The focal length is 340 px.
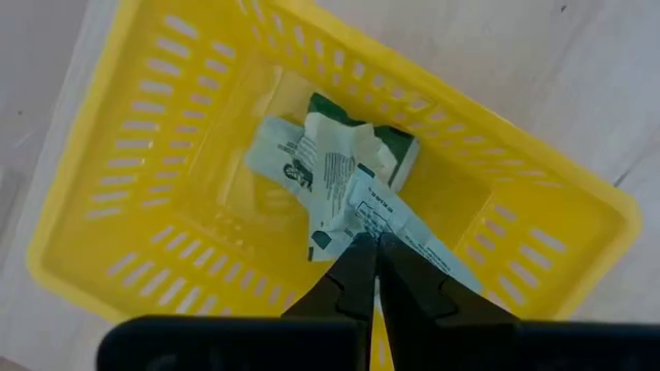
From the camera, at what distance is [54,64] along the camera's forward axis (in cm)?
14.5

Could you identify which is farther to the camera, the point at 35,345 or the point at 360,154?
the point at 35,345

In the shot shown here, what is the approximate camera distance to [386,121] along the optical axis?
0.140 m

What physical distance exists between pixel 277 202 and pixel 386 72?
8.2 cm

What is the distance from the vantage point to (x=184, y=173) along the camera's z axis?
147 mm

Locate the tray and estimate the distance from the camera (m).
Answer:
[125, 223], 0.126 m

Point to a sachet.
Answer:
(397, 223)

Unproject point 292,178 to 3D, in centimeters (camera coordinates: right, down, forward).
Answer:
(-1.7, -0.4, 14.3)

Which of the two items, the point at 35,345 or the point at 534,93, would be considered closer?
the point at 534,93

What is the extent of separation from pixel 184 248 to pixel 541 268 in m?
0.138

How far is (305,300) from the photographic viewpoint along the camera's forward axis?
0.063m

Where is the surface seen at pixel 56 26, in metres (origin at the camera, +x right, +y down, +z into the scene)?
(-0.119, -0.070, 0.142)

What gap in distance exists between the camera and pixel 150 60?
0.100 m

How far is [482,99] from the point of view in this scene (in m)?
0.142

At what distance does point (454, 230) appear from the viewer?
151 mm

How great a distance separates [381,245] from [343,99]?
0.071m

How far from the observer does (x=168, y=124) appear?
12.4cm

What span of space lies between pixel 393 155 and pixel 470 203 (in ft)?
0.141

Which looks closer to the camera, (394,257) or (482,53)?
(394,257)
